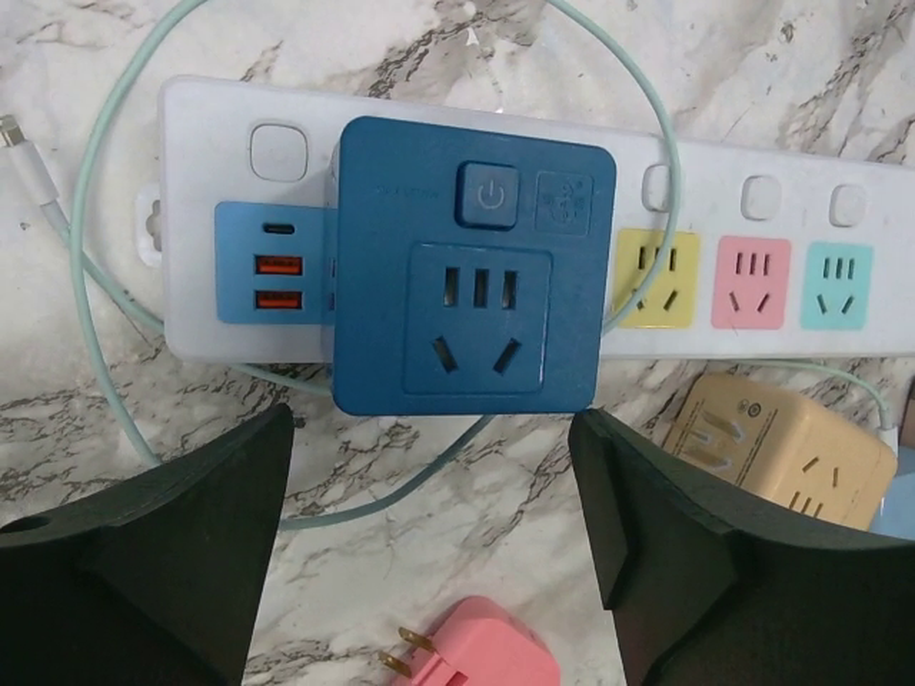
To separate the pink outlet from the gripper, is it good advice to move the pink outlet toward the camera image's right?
Yes

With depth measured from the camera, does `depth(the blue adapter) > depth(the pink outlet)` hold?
No

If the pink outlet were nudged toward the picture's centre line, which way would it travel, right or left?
Left

